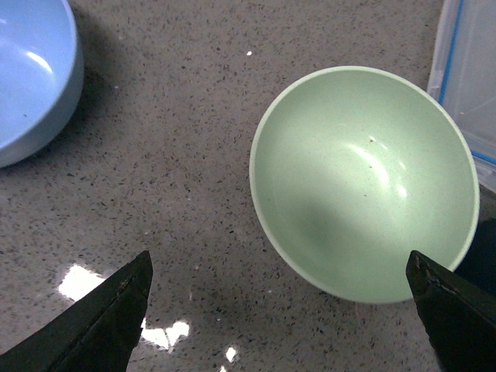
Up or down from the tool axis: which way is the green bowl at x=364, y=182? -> down
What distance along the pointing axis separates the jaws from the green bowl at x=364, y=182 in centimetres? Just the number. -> 11.5
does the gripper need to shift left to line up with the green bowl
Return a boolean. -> False
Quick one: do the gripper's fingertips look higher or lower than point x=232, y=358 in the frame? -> Higher
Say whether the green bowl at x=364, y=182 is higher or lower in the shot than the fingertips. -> Higher
